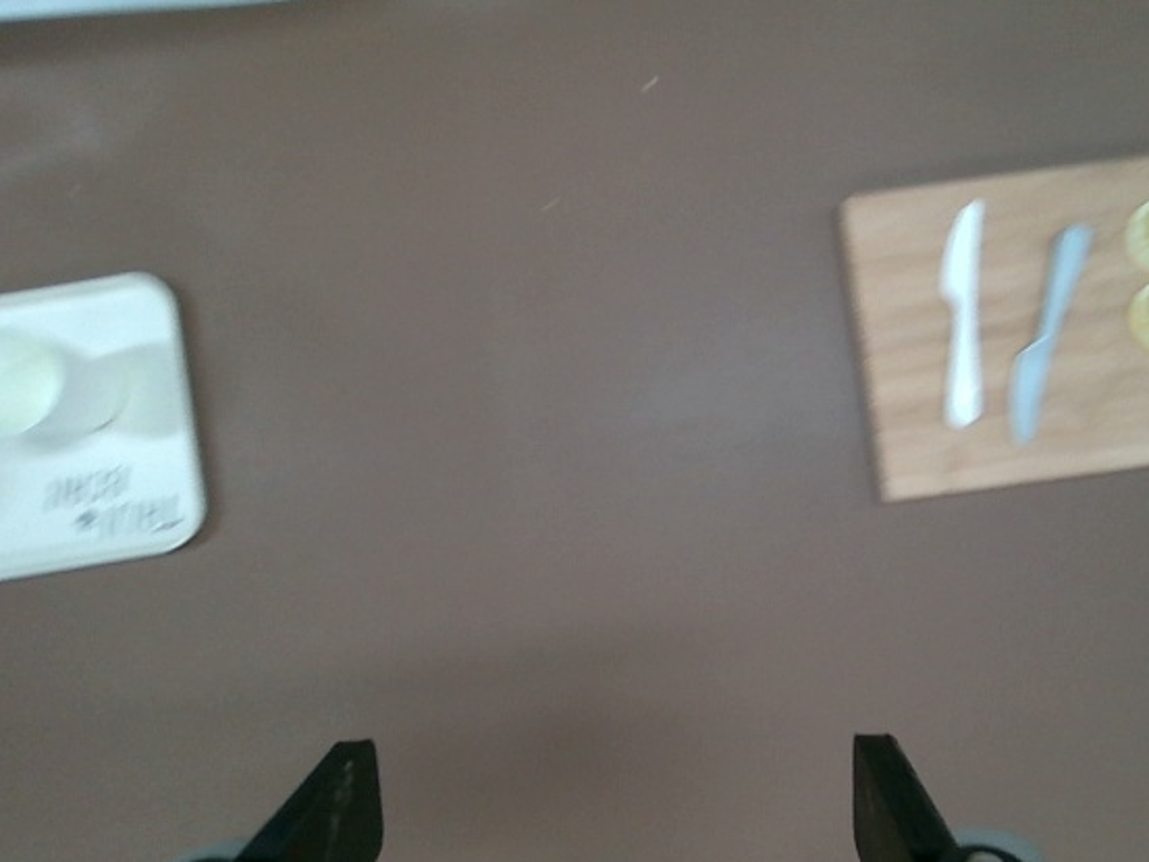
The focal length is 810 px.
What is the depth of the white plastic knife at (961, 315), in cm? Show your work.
Actual span ~ 17.0 cm
Opposite edges: (960, 426), (962, 208)
Span in the image = sqrt((962 - 960)**2 + (426 - 208)**2) = 218 px
Distance from the camera = focal length * actual span / span in the image = 810 * 17.0 / 218 = 63.2 cm
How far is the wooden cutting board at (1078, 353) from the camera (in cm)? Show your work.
Actual span ~ 23.9 cm
Opposite edges: (1053, 170), (1095, 472)
Span in the image = sqrt((1095 - 1053)**2 + (472 - 170)**2) = 305 px
Distance from the camera = focal length * actual span / span in the image = 810 * 23.9 / 305 = 63.5 cm
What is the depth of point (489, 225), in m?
0.641
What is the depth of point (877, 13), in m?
0.645
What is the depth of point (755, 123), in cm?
64.2
